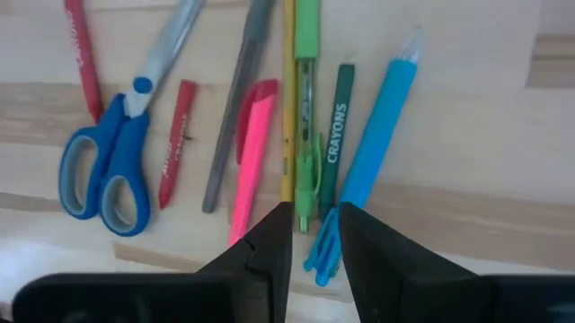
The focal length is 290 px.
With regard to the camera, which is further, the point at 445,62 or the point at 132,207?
the point at 132,207

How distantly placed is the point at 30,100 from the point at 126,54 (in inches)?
3.70

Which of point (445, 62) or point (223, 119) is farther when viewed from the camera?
point (223, 119)

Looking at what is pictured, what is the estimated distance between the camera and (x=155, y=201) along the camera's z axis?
204 mm

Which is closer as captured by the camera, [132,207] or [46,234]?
[132,207]

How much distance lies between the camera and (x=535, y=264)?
0.496 ft

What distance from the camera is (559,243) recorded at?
14.6 centimetres

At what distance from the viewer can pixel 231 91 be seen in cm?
16.7

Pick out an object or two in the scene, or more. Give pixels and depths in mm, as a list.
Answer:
- green pen (306, 107): 156 mm
- pink highlighter (247, 170): 171 mm
- blue marker (373, 135): 148 mm
- red crayon (176, 143): 185 mm
- yellow pencil (287, 99): 158 mm

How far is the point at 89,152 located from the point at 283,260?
0.20 metres

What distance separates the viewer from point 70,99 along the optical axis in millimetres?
201

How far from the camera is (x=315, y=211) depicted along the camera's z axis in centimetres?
17.3

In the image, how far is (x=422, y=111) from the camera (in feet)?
0.48

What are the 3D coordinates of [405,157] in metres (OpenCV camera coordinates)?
(0.062, -0.003, 0.154)

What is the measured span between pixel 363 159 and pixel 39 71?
0.23m

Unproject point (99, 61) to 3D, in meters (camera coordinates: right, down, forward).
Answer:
(-0.122, -0.066, 0.187)

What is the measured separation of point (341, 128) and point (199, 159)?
0.09 meters

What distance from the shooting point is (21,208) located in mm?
244
